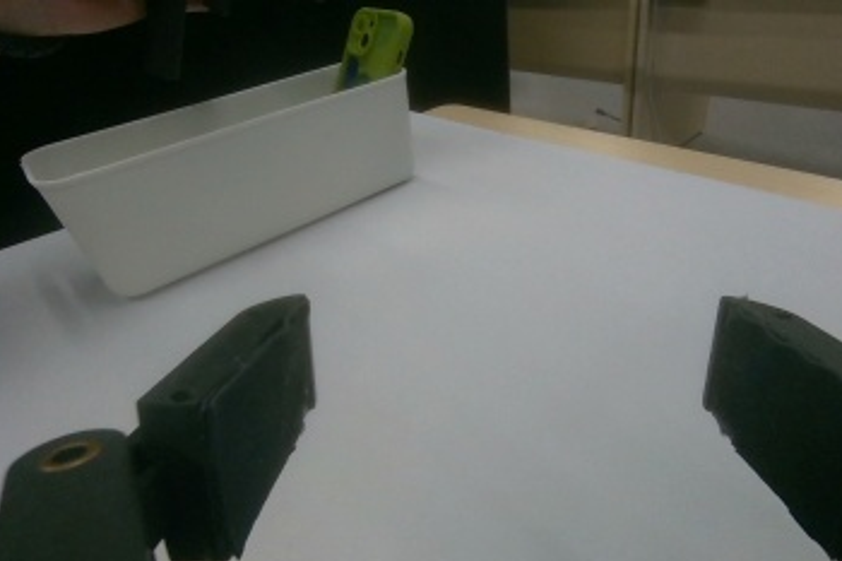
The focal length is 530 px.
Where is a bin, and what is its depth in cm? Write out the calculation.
Pixel: (232, 181)
Edge pixels: (66, 228), (409, 131)
Size in pixels = √((409 − 66)² + (228 − 131)²) = 356 px
True size ≈ 25.6 cm
Distance from the camera = focal length × true size / size in pixels = 530 × 25.6 / 356 = 38.1 cm
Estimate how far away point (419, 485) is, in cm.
22.5
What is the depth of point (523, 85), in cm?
282.3
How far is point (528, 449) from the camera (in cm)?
23.4
